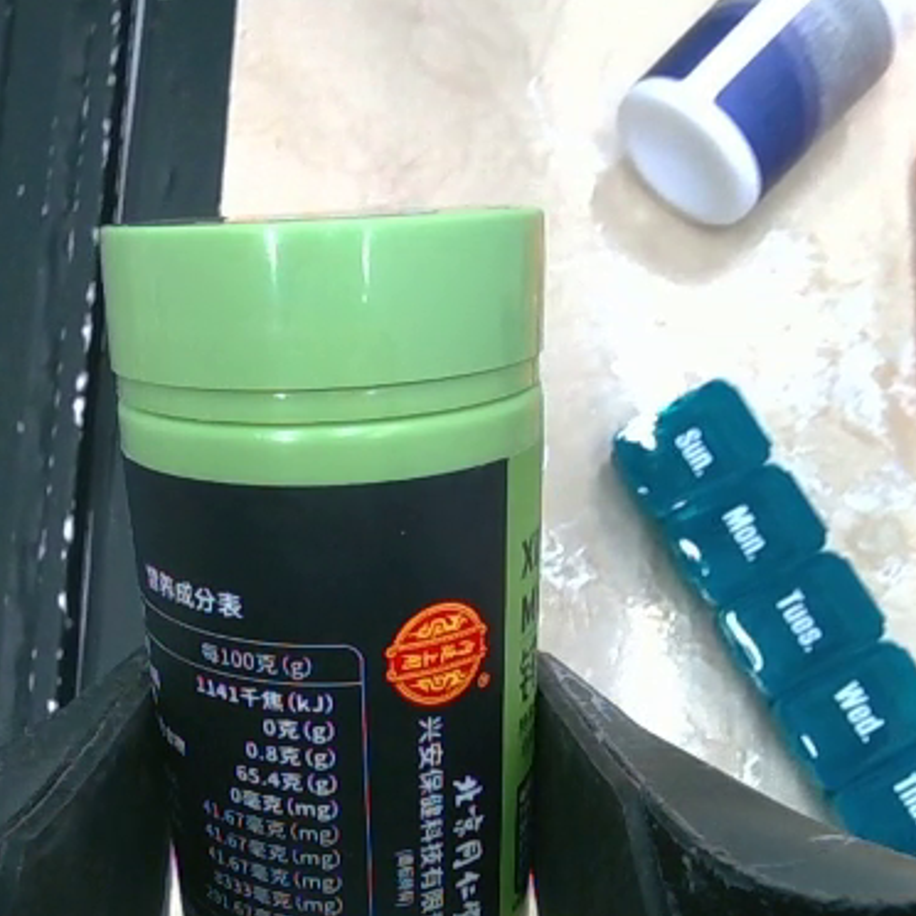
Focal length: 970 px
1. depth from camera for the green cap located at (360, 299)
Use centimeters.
The green cap located at (360, 299) lies at roughly 8.8 centimeters from the camera.
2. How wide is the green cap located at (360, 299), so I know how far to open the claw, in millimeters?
The green cap located at (360, 299) has a width of 15 millimeters.
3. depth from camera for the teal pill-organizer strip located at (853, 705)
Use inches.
Measured from the camera, the teal pill-organizer strip located at (853, 705) is 10.3 inches away.
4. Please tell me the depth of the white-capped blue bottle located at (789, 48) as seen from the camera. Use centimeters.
The white-capped blue bottle located at (789, 48) is at a depth of 26.1 centimeters.
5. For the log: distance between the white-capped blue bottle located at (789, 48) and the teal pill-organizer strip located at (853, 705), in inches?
Measured point to point, the white-capped blue bottle located at (789, 48) and the teal pill-organizer strip located at (853, 705) are 7.1 inches apart.
